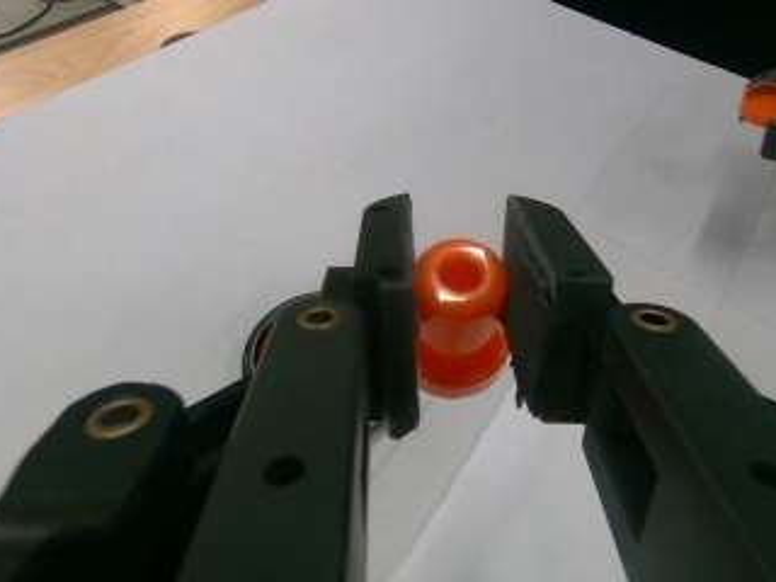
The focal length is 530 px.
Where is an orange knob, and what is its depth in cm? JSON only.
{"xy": [459, 270], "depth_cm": 10.5}
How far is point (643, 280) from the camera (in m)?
0.279
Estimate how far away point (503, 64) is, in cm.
39.3
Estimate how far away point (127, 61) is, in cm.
37.4
